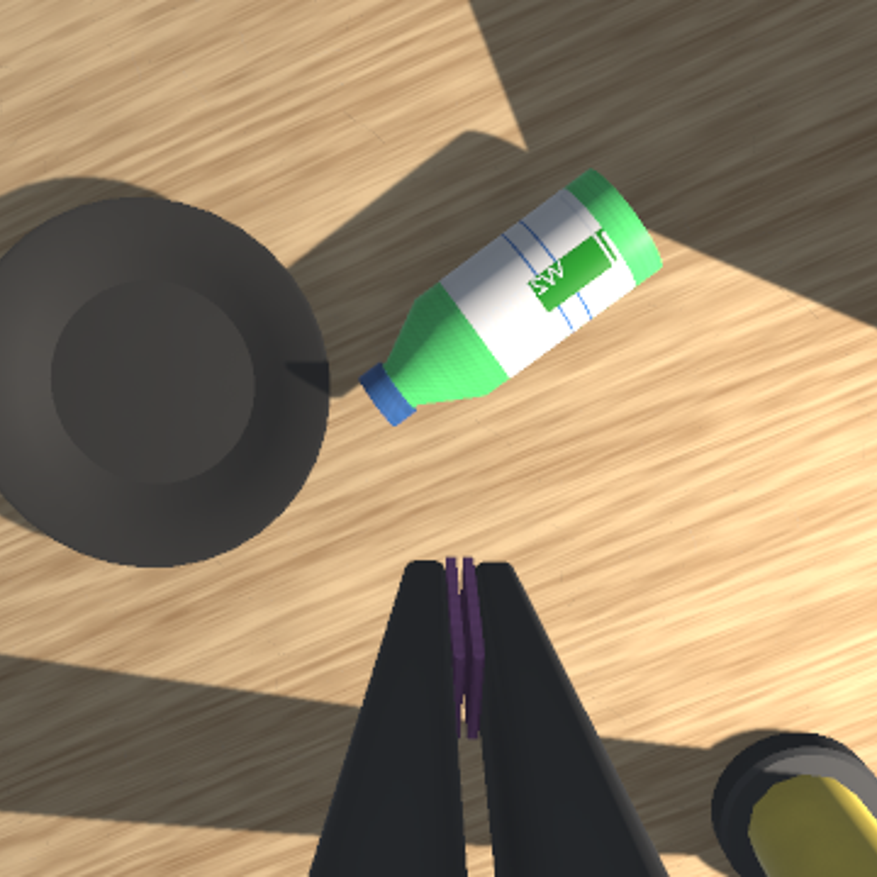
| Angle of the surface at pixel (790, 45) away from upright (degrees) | 90 |
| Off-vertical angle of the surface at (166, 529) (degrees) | 63 |
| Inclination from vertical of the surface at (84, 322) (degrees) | 89 |
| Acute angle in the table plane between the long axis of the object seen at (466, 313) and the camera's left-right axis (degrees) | 36 |
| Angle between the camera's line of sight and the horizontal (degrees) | 79 |
